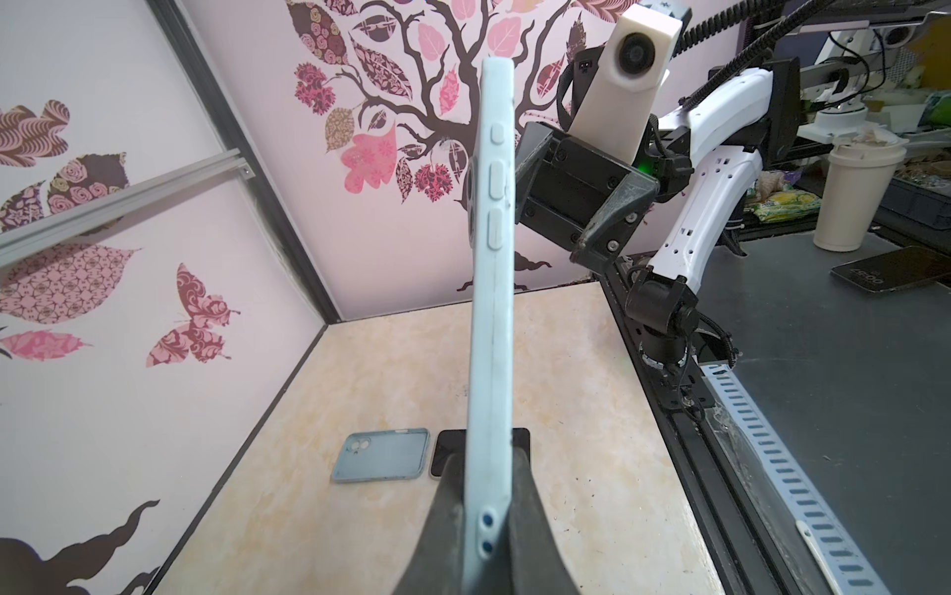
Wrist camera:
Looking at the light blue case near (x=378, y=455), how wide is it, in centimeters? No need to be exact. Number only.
8
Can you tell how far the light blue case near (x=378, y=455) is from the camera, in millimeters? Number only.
538
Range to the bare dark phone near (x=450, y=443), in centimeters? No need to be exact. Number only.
52
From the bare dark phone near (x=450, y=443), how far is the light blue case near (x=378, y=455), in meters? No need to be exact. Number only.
0.12
